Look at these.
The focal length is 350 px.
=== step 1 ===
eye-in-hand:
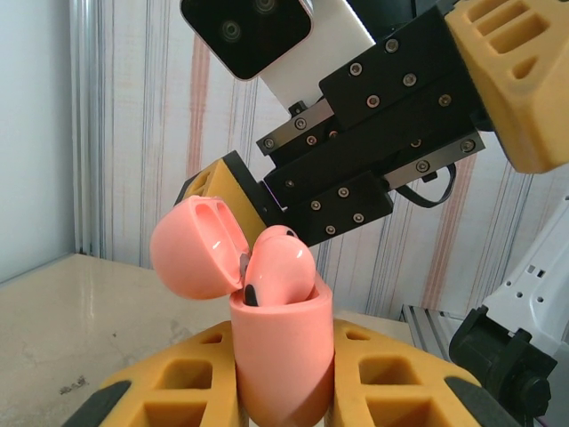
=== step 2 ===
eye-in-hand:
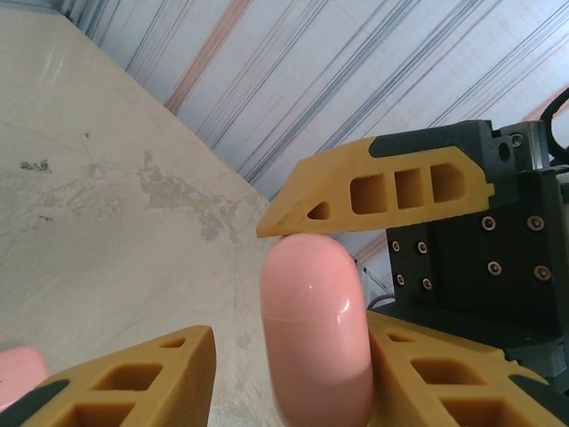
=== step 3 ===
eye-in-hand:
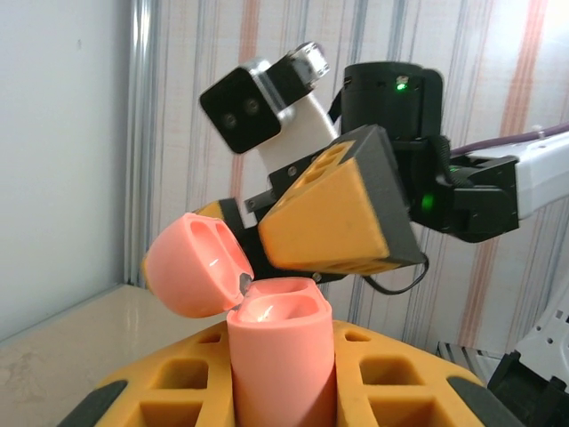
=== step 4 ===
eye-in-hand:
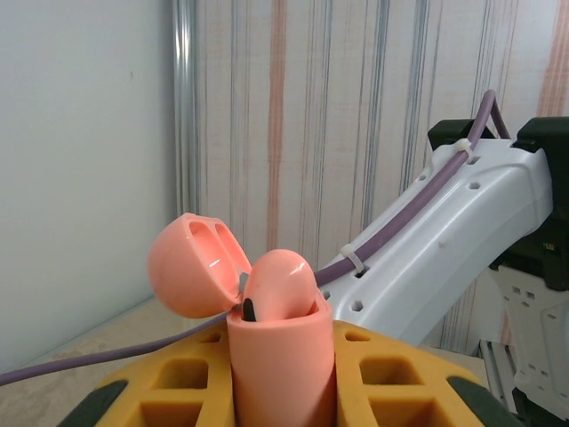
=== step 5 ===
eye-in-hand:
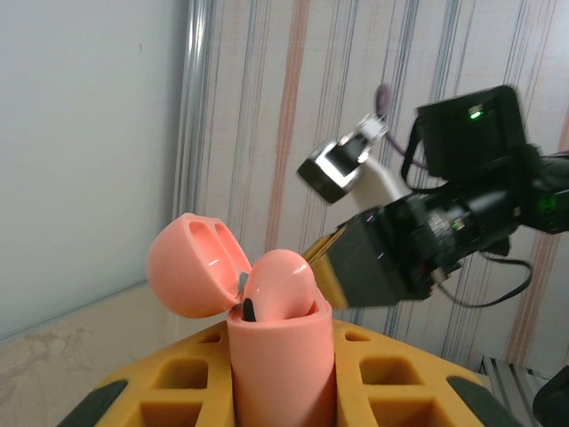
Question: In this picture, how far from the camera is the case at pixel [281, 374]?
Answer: It's 6.0 cm away.

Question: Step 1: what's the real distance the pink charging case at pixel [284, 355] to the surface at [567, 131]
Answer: Roughly 6.8 cm.

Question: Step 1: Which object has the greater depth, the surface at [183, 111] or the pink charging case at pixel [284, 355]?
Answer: Looks like the surface at [183, 111].

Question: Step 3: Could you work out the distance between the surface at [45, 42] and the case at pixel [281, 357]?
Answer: It comes to 79.5 cm.

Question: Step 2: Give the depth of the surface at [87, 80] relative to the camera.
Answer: About 55.1 cm from the camera.

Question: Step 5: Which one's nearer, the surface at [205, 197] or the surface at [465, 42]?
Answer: The surface at [465, 42] is closer to the camera.

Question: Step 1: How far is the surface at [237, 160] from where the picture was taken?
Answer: About 16.5 cm.

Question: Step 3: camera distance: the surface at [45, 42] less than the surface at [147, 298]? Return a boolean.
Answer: True

